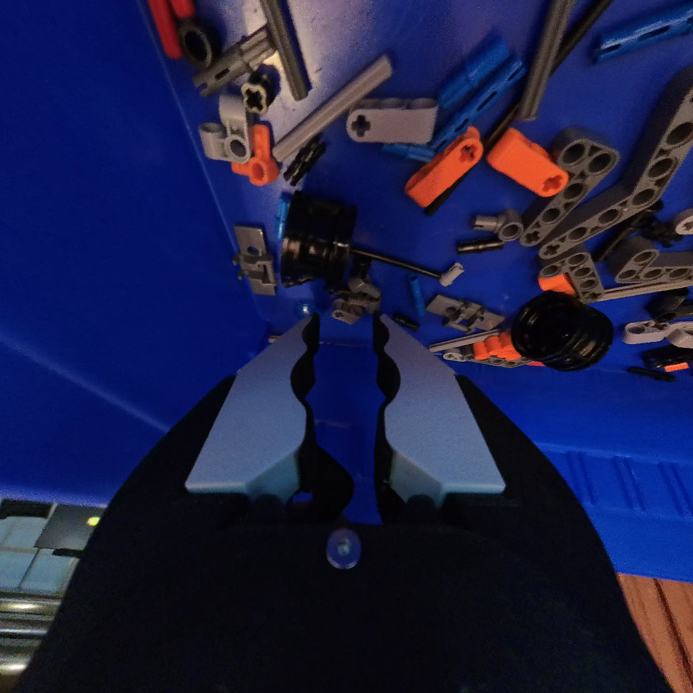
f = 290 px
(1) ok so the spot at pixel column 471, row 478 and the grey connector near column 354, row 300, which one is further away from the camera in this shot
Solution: grey connector near column 354, row 300
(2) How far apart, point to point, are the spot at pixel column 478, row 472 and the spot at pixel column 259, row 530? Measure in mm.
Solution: 47
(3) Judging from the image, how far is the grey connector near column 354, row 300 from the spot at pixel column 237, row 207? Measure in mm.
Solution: 61
